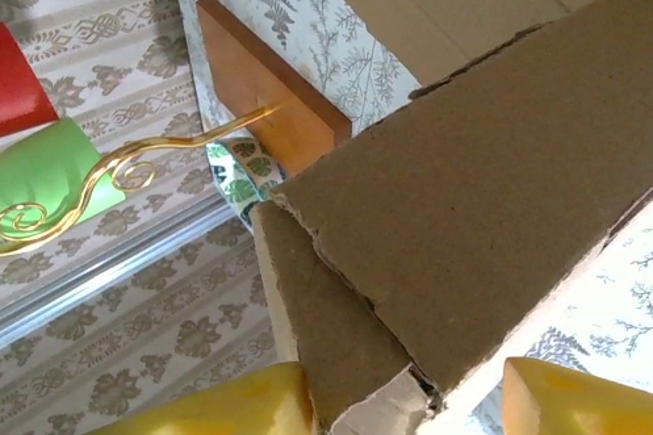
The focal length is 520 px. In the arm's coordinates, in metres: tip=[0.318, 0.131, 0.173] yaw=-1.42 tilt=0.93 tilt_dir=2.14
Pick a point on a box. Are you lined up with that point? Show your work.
Box: pixel (411, 271)
Where the gripper would land if it went straight down: (408, 384)
Gap right in the image ≈ -0.011 m
Gap up in the image ≈ 0.015 m
Image right, in the arm's axes = (cos(yaw), sin(yaw)) = (cos(-1.42), sin(-1.42)) = (0.150, -0.989)
Image up, in the arm's axes = (-sin(yaw), cos(yaw)) = (0.989, 0.150)
Move = gap right × image right + gap up × image up = -0.011 × (0.150, -0.989) + 0.015 × (0.989, 0.150) = (0.013, 0.013) m
Target = tip + move = (0.318, 0.131) + (0.013, 0.013) = (0.331, 0.144) m
Distance to move = √(0.013² + 0.013²) = 0.018 m
Lined up (within 0.02 m)? 0.018 < 0.02, so yes
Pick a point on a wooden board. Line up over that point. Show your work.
Wooden board: pixel (306, 129)
Where the gripper would land if it went straight down: (408, 384)
Gap right in the image ≈ -0.283 m
Gap up in the image ≈ -0.172 m (as if seen from straight overhead; perspective puts the point's pixel above the landing spot)
Image right, in the arm's axes = (cos(yaw), sin(yaw)) = (cos(-1.42), sin(-1.42)) = (0.150, -0.989)
Image up, in the arm's axes = (-sin(yaw), cos(yaw)) = (0.989, 0.150)
Move = gap right × image right + gap up × image up = -0.283 × (0.150, -0.989) + (-0.172) × (0.989, 0.150) = (-0.213, 0.254) m
Target = tip + move = (0.318, 0.131) + (-0.213, 0.254) = (0.105, 0.385) m
Distance to move = √((-0.213)² + 0.254²) = 0.331 m
Lined up to begin with (within 0.02 m)? 0.331 ≥ 0.02, so no
